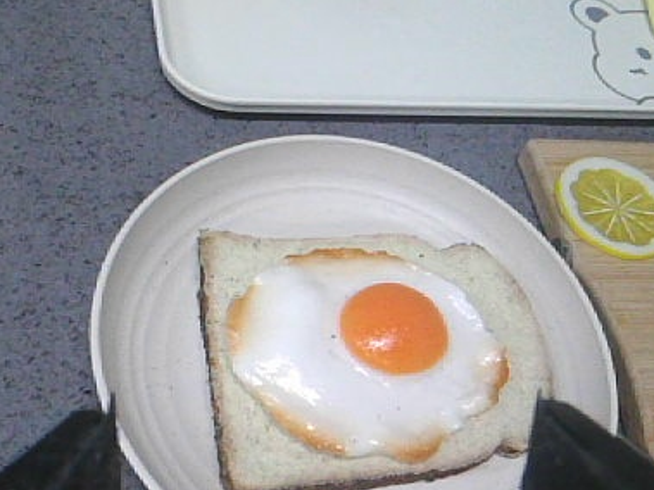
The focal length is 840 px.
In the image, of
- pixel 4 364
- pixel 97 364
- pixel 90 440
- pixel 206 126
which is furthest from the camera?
pixel 206 126

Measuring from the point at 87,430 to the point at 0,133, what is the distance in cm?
29.8

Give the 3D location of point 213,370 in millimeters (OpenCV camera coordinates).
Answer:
(-41, 45, 302)

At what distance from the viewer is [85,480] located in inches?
3.69

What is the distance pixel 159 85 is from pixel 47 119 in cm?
5.7

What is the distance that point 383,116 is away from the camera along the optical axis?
0.429 metres

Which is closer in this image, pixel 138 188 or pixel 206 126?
pixel 138 188

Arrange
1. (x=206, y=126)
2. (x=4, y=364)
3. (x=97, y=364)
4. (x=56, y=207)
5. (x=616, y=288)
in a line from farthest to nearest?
(x=206, y=126)
(x=616, y=288)
(x=56, y=207)
(x=4, y=364)
(x=97, y=364)

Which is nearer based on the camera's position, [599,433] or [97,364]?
[599,433]

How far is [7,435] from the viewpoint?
28.7 centimetres

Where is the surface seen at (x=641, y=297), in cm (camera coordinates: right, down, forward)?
(13.7, 2.3, 37.2)

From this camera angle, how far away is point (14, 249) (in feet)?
1.092

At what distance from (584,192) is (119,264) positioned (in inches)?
8.61

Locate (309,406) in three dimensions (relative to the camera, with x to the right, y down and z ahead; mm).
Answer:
(-6, 56, 294)

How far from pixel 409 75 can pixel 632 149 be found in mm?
120

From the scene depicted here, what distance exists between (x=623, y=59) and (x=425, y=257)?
234 millimetres

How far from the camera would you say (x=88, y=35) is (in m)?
0.416

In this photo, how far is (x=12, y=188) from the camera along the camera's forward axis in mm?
350

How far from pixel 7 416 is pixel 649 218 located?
0.293 m

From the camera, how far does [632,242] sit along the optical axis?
388 millimetres

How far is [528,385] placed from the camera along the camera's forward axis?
329mm

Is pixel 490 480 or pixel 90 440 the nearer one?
pixel 90 440

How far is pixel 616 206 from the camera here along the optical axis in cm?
40.0
